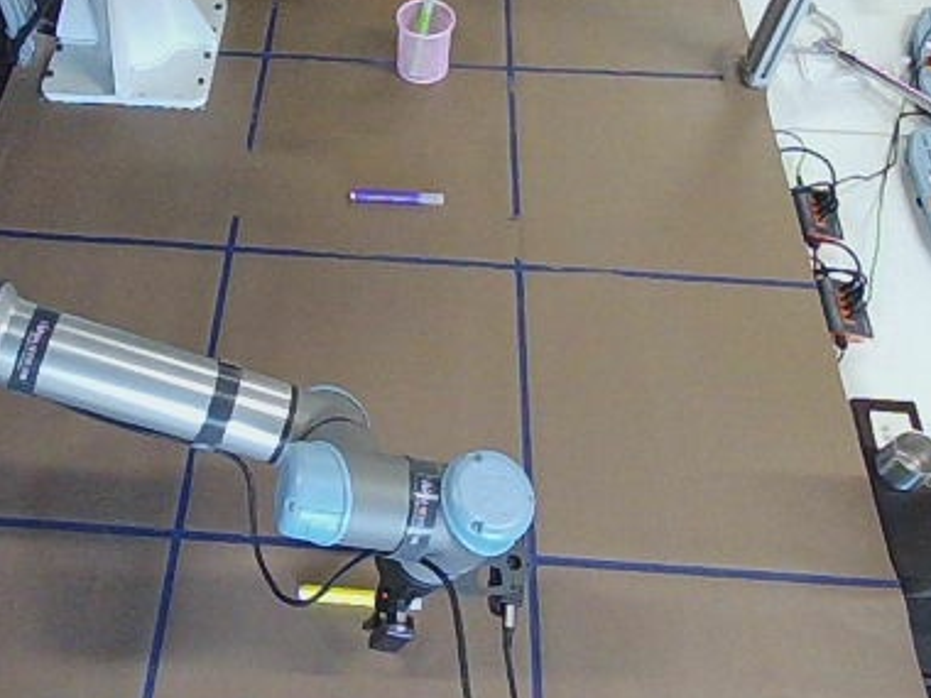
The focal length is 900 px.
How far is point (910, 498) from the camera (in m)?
1.085
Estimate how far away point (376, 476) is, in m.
0.688
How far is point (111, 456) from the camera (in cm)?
107.8
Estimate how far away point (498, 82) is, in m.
1.448
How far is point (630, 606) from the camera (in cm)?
97.9
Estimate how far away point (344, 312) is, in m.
1.193
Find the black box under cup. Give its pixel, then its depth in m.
(919, 527), 1.065 m
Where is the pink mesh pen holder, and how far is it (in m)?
(422, 42), 1.411 m
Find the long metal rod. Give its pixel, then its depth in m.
(863, 67), 1.590 m
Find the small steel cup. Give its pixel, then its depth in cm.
(905, 464), 107.7 cm
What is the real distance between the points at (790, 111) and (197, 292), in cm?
106.4
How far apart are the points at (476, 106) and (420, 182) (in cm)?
18.4
